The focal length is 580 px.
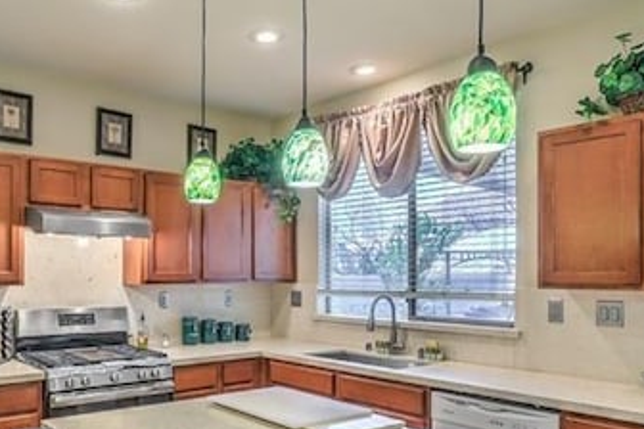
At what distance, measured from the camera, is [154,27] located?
324 centimetres

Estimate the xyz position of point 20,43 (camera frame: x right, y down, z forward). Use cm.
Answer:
(-176, -101, 329)

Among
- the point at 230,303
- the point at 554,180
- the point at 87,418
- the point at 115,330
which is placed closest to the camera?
the point at 87,418

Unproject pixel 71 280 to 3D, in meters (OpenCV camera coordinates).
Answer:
(-1.71, 0.45, 3.76)

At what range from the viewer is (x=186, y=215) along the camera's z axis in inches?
165

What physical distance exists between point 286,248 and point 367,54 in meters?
1.70

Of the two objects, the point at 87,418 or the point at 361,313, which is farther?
the point at 361,313

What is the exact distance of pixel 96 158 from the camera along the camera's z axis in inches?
159

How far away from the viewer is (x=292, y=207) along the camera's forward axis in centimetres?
482

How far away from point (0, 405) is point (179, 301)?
1.79 meters

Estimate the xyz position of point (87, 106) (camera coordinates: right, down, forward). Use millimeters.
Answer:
(-1660, -767, 4010)

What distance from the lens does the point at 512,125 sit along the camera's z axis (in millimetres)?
1704

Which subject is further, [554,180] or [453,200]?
[453,200]

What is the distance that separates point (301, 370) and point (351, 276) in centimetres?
96

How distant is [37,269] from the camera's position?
359 cm

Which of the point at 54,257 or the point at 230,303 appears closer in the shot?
the point at 54,257

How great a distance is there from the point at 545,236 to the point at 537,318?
560mm

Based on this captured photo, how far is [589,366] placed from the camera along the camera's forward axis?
3334mm

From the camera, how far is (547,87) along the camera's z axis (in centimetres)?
366

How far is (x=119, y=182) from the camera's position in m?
3.79

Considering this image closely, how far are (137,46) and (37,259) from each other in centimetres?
150

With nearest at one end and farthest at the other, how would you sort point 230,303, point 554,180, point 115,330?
point 554,180 → point 115,330 → point 230,303

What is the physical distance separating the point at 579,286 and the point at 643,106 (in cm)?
86
